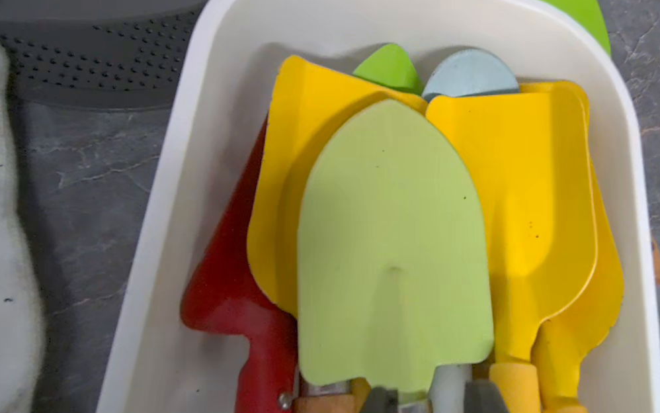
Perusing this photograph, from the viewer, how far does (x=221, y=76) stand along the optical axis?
149mm

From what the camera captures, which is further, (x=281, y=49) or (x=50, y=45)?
(x=50, y=45)

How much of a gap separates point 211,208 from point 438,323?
83 millimetres

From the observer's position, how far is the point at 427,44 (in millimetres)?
170

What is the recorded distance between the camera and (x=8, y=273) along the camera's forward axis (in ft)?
0.581

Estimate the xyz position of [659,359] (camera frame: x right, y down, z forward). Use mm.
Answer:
(115, 51, 140)

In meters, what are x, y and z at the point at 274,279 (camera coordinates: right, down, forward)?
(-0.016, 0.021, 0.149)

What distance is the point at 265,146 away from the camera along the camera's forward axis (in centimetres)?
15.1

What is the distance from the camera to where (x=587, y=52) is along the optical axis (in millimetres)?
158

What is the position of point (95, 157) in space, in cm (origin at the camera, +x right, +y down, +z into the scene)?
(-8.8, -1.9, 19.6)

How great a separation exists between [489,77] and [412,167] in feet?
0.201

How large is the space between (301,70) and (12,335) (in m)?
0.123

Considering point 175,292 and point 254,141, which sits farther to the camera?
point 254,141

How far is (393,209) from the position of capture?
14.0 cm

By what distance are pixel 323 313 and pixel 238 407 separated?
42mm

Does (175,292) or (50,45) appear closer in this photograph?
(175,292)

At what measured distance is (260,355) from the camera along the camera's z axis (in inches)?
6.09

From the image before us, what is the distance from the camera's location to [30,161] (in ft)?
0.636

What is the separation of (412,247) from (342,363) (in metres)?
0.037

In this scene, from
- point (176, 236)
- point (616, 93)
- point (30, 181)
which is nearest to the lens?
point (176, 236)

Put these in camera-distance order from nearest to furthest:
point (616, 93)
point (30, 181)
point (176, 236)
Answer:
point (176, 236)
point (616, 93)
point (30, 181)

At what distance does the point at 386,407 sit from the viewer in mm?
92

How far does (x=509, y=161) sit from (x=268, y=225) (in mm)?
95
